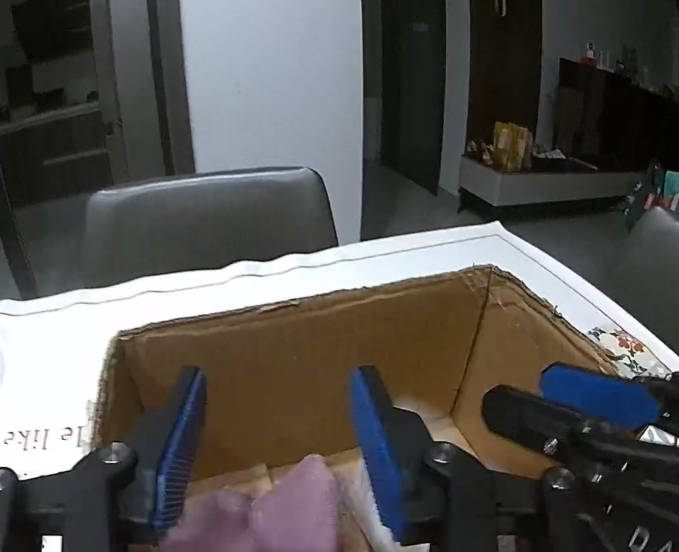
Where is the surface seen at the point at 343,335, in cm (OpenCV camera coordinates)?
(0.2, 3.4, 23.1)

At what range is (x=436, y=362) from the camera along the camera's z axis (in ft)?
0.909

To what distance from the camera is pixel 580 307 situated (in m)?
0.477

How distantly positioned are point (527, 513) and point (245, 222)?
538 mm

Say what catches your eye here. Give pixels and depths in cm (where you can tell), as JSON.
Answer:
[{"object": "open cardboard box", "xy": [303, 345], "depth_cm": 22.5}, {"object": "purple sock", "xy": [263, 535]}]

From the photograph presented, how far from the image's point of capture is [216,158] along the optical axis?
1.244 metres

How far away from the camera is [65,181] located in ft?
8.462

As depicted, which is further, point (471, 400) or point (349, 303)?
point (471, 400)

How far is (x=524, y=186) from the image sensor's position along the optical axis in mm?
2255

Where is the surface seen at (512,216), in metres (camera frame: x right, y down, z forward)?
(1.128, -0.372, 2.462)

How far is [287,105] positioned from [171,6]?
0.500 m

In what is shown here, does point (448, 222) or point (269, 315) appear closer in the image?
point (269, 315)

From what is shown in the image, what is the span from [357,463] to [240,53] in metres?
1.205

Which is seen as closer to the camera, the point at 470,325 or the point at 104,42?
the point at 470,325

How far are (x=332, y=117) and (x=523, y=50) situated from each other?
1.852 metres

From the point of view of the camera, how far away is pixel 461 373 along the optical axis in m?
0.296

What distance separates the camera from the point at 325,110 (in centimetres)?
129.9

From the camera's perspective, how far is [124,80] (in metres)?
1.154
